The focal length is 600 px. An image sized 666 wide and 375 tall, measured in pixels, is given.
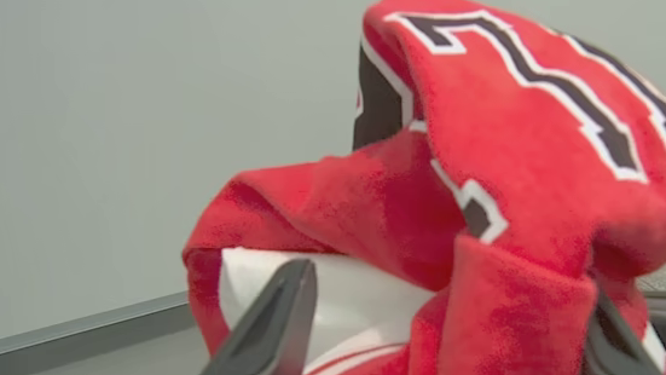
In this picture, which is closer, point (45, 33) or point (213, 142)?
point (45, 33)

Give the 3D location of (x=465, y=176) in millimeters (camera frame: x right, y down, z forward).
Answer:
(21, -2, 90)

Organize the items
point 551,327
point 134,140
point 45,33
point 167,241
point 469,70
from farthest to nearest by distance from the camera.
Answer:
1. point 167,241
2. point 134,140
3. point 45,33
4. point 469,70
5. point 551,327

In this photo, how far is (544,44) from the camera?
0.113m

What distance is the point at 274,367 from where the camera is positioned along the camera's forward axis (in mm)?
84

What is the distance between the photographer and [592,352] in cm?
7.9

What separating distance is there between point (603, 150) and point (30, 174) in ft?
1.976

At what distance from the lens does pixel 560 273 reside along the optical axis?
0.081 meters

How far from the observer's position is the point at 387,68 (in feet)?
0.390

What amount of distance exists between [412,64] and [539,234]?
4.0 centimetres

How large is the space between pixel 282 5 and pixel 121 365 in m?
0.462

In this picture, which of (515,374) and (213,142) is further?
(213,142)

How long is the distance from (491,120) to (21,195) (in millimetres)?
598

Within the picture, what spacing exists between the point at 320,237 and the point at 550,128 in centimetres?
5.4

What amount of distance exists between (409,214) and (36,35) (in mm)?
529

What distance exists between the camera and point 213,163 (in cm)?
69.7

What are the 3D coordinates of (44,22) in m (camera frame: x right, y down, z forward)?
(-0.242, -0.138, 0.549)

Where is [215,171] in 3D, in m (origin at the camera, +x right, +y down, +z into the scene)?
(-0.129, -0.017, 0.699)

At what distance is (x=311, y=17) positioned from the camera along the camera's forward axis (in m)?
0.678

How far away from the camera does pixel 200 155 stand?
683 millimetres

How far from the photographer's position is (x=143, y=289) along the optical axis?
0.721m

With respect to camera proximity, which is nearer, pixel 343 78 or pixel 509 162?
pixel 509 162

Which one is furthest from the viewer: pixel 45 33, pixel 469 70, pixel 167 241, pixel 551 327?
pixel 167 241
